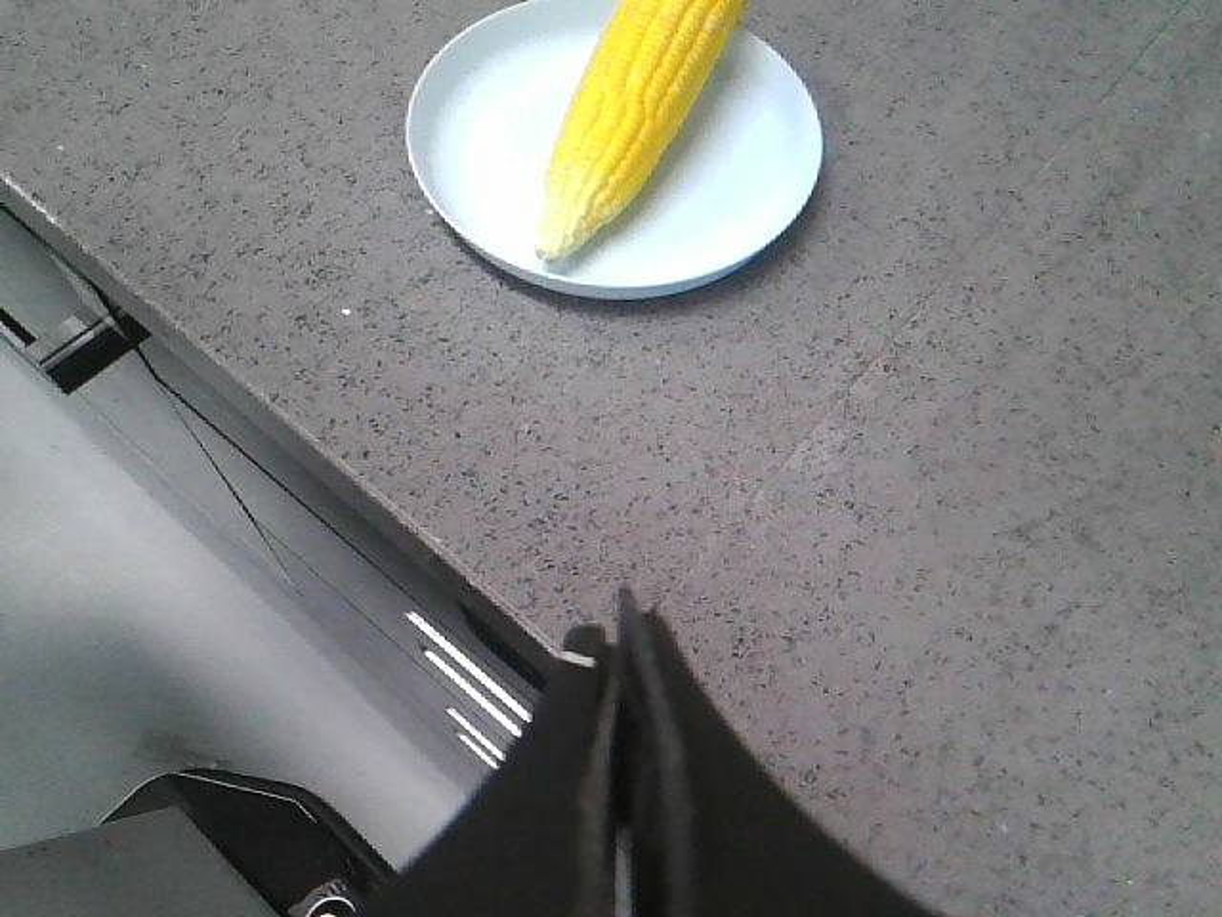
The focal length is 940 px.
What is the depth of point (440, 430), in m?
0.365
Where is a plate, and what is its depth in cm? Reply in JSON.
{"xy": [732, 182], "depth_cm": 43.4}
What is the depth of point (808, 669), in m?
0.324
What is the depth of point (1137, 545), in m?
0.352
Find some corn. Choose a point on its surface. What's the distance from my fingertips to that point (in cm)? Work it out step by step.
Where the fingertips would meet: pixel (628, 694), depth ≈ 11.7 cm
Corn: pixel (659, 48), depth ≈ 40.2 cm
Ahead = object depth - fingertip depth = 40.2 - 11.7 = 28.5 cm
Right of the fingertips ≈ 2.0 cm
Down from the fingertips ≈ -19.7 cm
Distance = √(ahead² + right² + down²) = √(28.5² + 2.0² + (-19.7)²) = 34.7 cm
